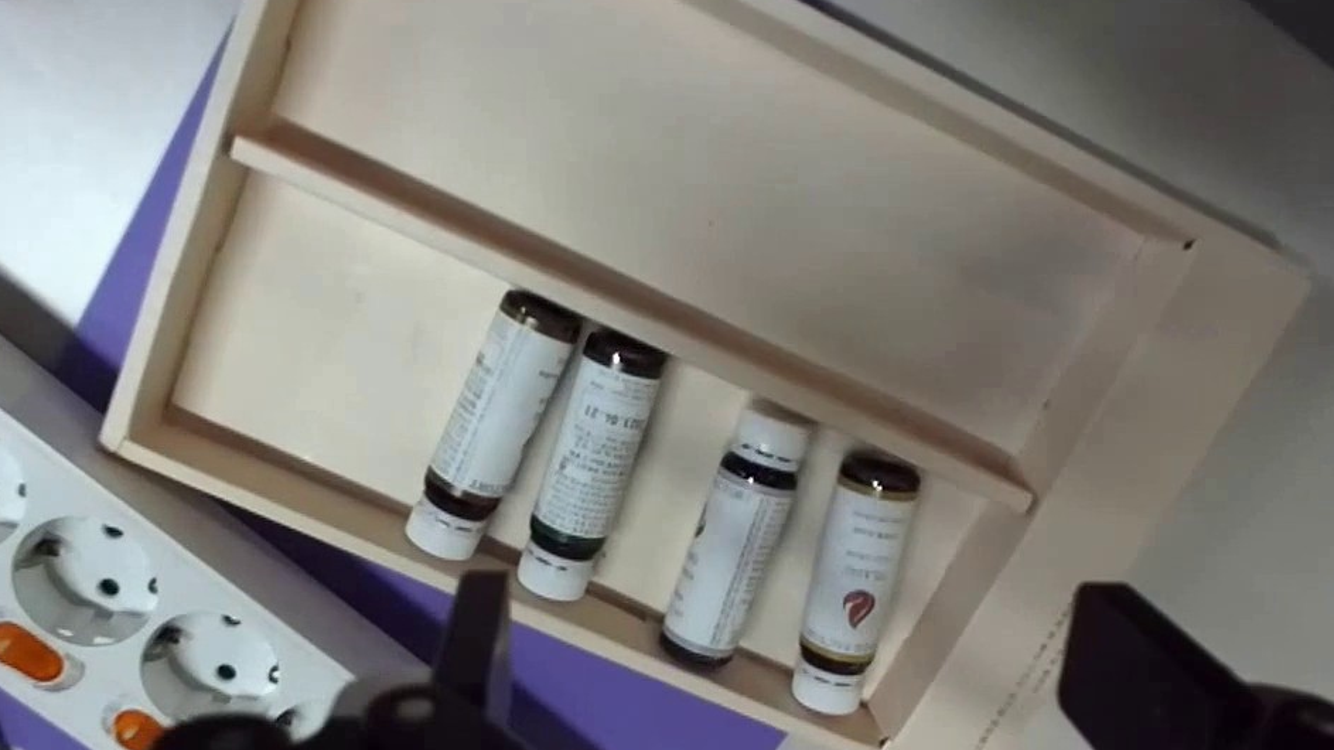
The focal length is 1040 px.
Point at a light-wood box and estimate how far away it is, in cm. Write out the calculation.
Location: (654, 152)
Edges: (204, 120), (1158, 516)
Span in the image = √((1158 - 204)² + (516 - 120)²) = 1033 px
Physical span ≈ 28.4 cm
Depth = focal length × physical span / span in the image = 1040 × 28.4 / 1033 = 28.6 cm
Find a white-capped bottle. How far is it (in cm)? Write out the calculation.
Location: (741, 522)
Edges: (688, 661), (785, 410)
Span in the image = √((785 - 688)² + (661 - 410)²) = 269 px
Physical span ≈ 8.1 cm
Depth = focal length × physical span / span in the image = 1040 × 8.1 / 269 = 31.3 cm
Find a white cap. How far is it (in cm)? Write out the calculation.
Location: (559, 576)
Edges: (520, 564), (587, 584)
Span in the image = √((587 - 520)² + (584 - 564)²) = 70 px
Physical span ≈ 2.1 cm
Depth = focal length × physical span / span in the image = 1040 × 2.1 / 70 = 31.2 cm
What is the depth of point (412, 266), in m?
0.30
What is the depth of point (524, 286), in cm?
27.9
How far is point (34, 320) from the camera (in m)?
0.30
